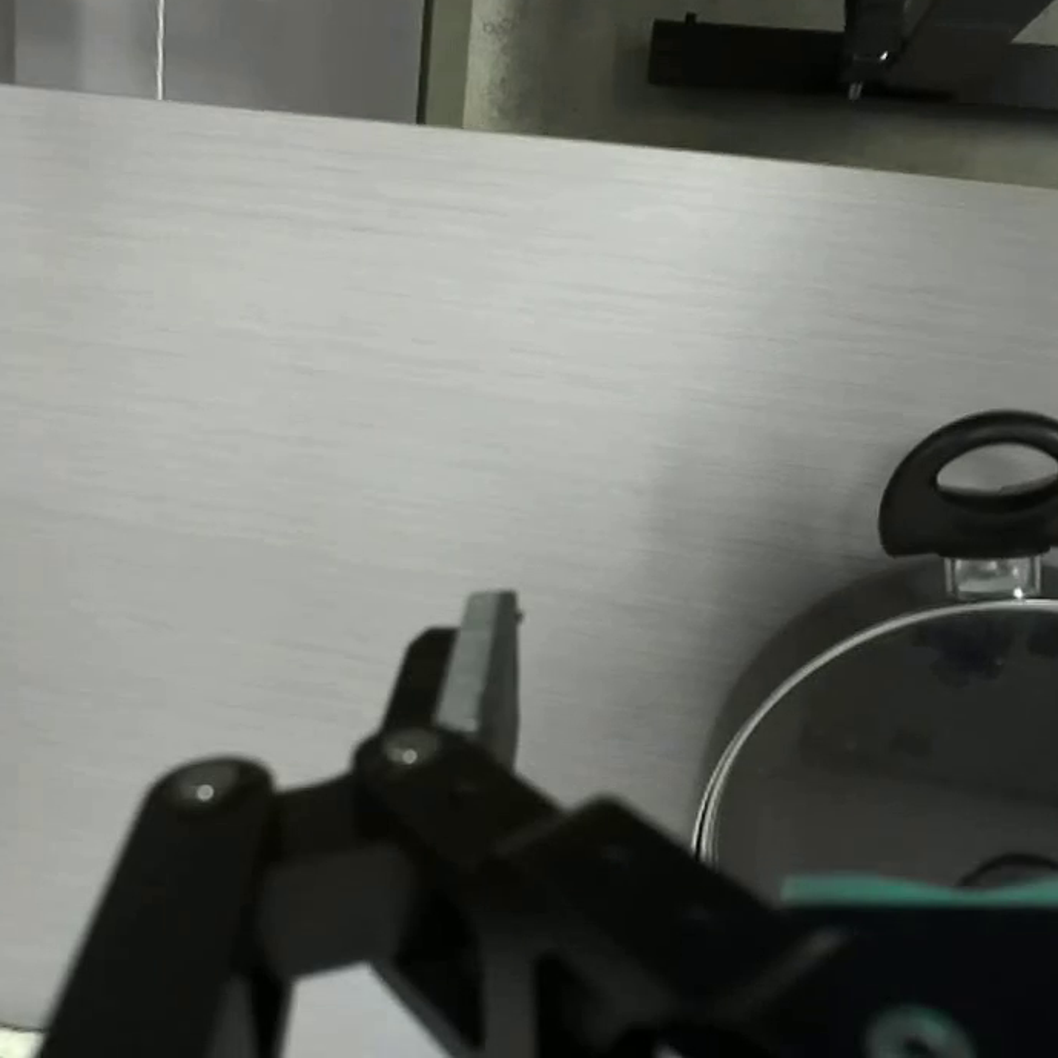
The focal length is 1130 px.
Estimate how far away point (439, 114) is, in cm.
137.1
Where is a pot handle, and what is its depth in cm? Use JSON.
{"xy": [1014, 522], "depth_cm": 42.7}
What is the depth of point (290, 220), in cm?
54.4
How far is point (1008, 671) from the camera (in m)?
0.475
